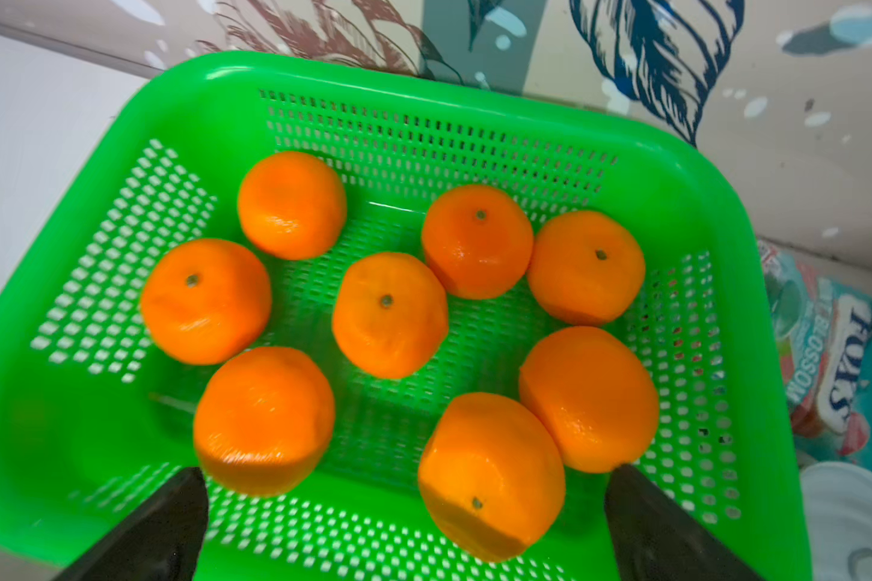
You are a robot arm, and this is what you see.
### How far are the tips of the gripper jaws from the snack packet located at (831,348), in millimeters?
328 millimeters

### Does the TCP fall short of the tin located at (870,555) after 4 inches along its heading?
no

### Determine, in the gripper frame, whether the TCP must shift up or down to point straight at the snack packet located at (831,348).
down

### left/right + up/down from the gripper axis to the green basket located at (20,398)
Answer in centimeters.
left 18.6 centimeters, then down 5.5 centimeters

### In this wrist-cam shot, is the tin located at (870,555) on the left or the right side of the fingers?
right

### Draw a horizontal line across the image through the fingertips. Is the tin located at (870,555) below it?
yes

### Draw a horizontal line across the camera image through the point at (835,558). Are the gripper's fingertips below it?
no

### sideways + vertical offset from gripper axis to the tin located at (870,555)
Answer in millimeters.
right 222 millimeters, then down 119 millimeters

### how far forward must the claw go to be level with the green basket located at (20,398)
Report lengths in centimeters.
8.0 centimeters

